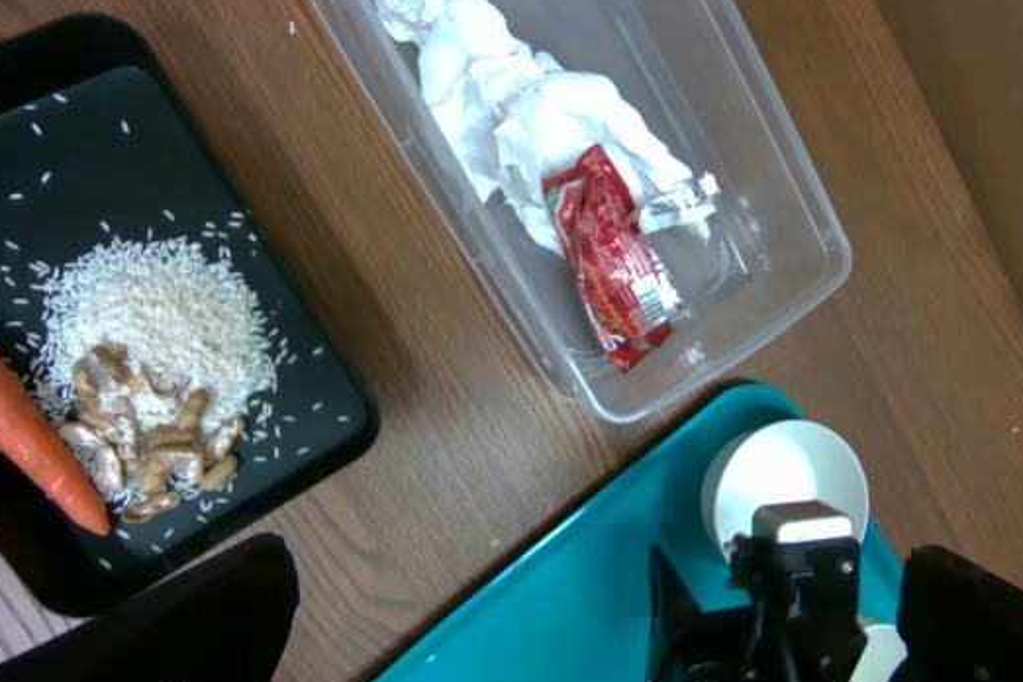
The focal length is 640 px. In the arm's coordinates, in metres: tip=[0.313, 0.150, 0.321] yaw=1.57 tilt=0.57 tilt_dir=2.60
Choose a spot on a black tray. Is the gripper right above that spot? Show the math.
Black tray: at (134, 173)
Spot straight below the gripper: (436, 408)
Gap right in the image ~ -0.170 m
Gap up in the image ~ 0.136 m
Image right, in the arm's axes = (cos(yaw), sin(yaw)) = (cos(1.57), sin(1.57)) = (0.001, 1.000)
Image up, in the arm's axes = (-sin(yaw), cos(yaw)) = (-1.000, 0.001)
Move = gap right * image right + gap up * image up = -0.170 * (0.001, 1.000) + 0.136 * (-1.000, 0.001) = (-0.136, -0.170) m
New position = tip + move = (0.313, 0.150) + (-0.136, -0.170) = (0.177, -0.020) m
Distance to move = sqrt((-0.136)**2 + (-0.170)**2) = 0.218 m
Lined up (within 0.02 m)? 0.218 >= 0.02, so no
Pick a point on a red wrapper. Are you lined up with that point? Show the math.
Red wrapper: at (630, 296)
Spot straight below the gripper: (436, 408)
Gap right in the image ~ 0.118 m
Gap up in the image ~ 0.073 m
Image right, in the arm's axes = (cos(yaw), sin(yaw)) = (cos(1.57), sin(1.57)) = (0.001, 1.000)
Image up, in the arm's axes = (-sin(yaw), cos(yaw)) = (-1.000, 0.001)
Move = gap right * image right + gap up * image up = 0.118 * (0.001, 1.000) + 0.073 * (-1.000, 0.001) = (-0.073, 0.118) m
New position = tip + move = (0.313, 0.150) + (-0.073, 0.118) = (0.240, 0.268) m
Distance to move = sqrt((-0.073)**2 + 0.118**2) = 0.139 m
Lined up (within 0.02 m)? 0.139 >= 0.02, so no
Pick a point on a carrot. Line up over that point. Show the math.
Carrot: at (6, 418)
Spot straight below the gripper: (436, 408)
Gap right in the image ~ -0.217 m
Gap up in the image ~ 0.000 m
Image right, in the arm's axes = (cos(yaw), sin(yaw)) = (cos(1.57), sin(1.57)) = (0.001, 1.000)
Image up, in the arm's axes = (-sin(yaw), cos(yaw)) = (-1.000, 0.001)
Move = gap right * image right + gap up * image up = -0.217 * (0.001, 1.000) + 0.000 * (-1.000, 0.001) = (0.000, -0.217) m
New position = tip + move = (0.313, 0.150) + (0.000, -0.217) = (0.313, -0.067) m
Distance to move = sqrt(0.000**2 + (-0.217)**2) = 0.217 m
Lined up before moving (within 0.02 m)? 0.217 >= 0.02, so no
